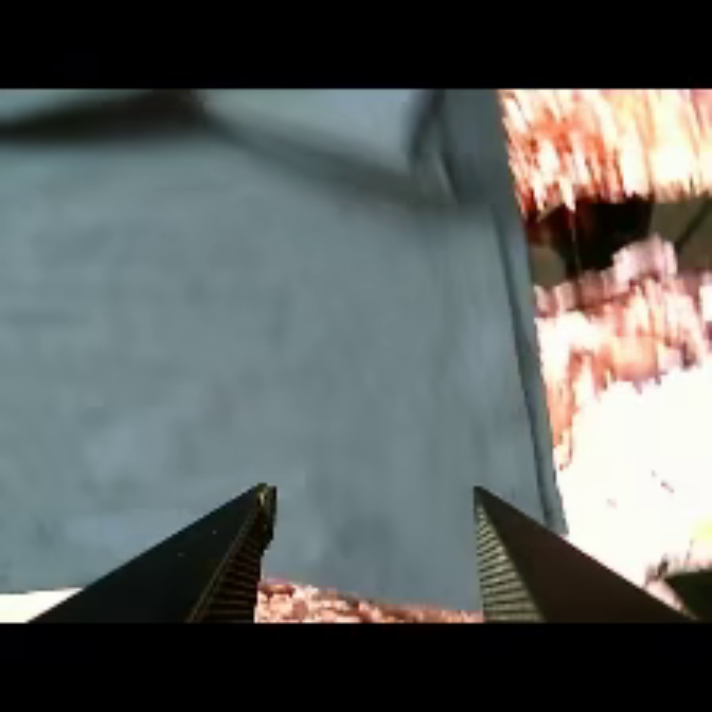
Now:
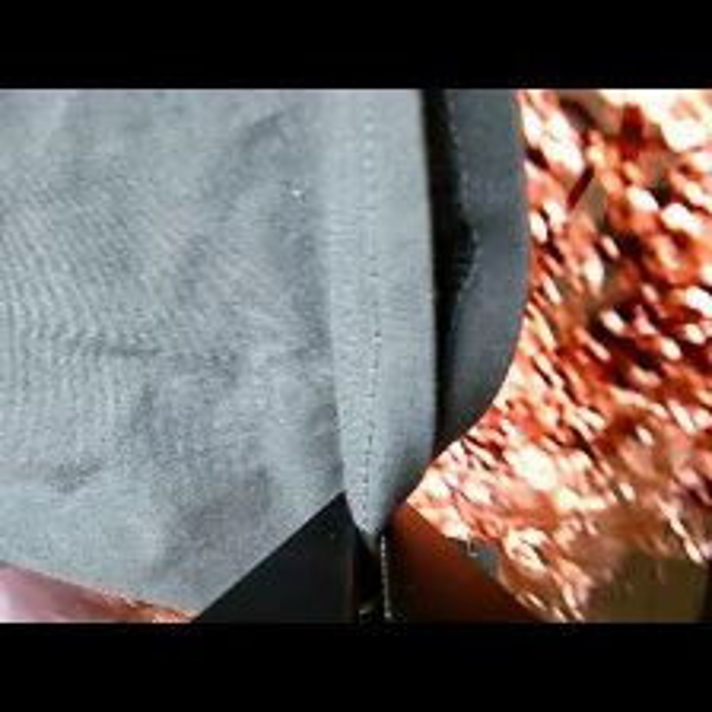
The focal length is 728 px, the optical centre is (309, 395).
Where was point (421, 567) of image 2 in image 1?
on the gripper
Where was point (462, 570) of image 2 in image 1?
on the gripper
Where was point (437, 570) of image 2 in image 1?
on the gripper
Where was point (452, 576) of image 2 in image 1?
on the gripper
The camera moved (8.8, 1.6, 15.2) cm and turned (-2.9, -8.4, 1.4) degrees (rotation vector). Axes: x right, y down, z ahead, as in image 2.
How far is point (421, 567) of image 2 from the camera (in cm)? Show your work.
In image 1: it moves with the camera, so can't triangulate
Estimated depth ~ 12.0 cm
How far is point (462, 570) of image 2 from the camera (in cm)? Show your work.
In image 1: it moves with the camera, so can't triangulate
Estimated depth ~ 11.9 cm
